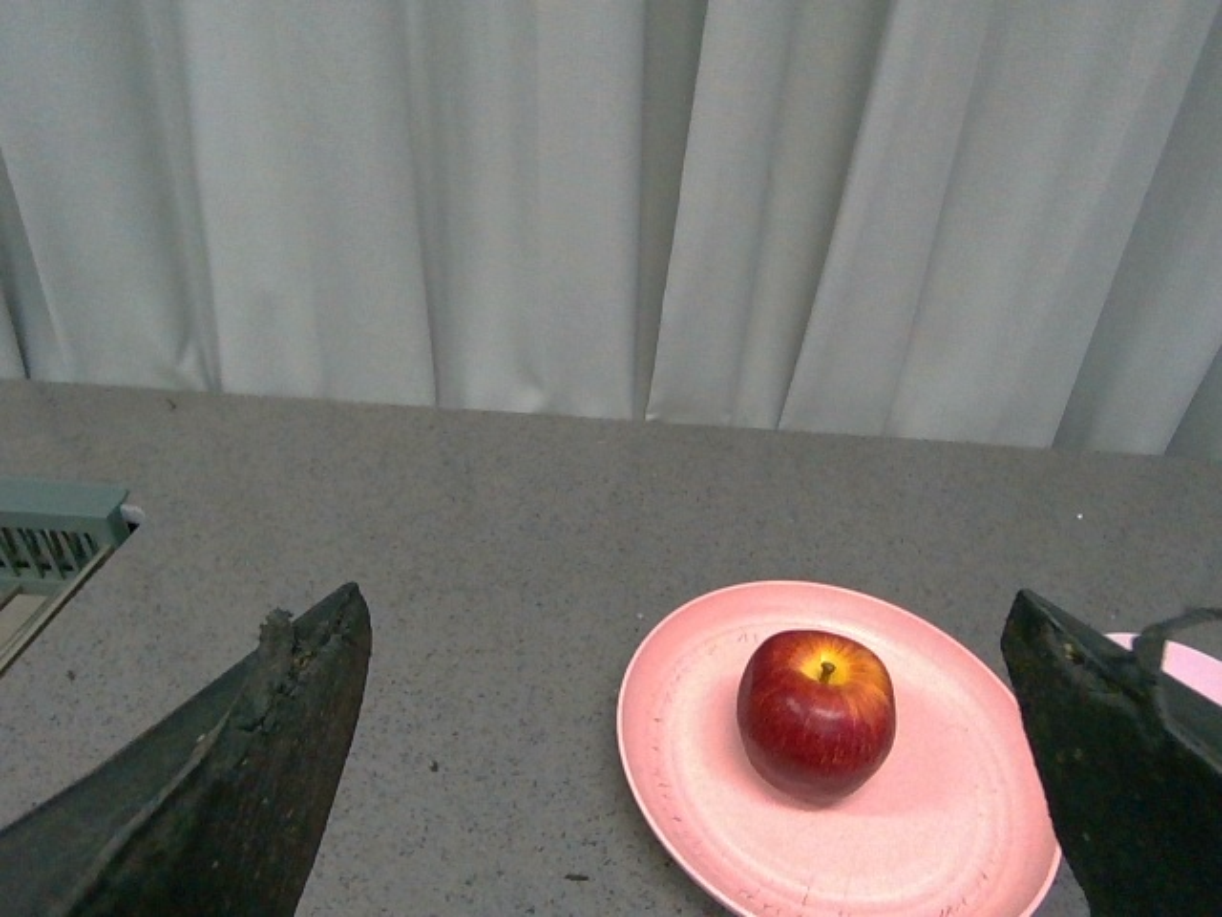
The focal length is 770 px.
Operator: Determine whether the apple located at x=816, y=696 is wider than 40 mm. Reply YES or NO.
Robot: YES
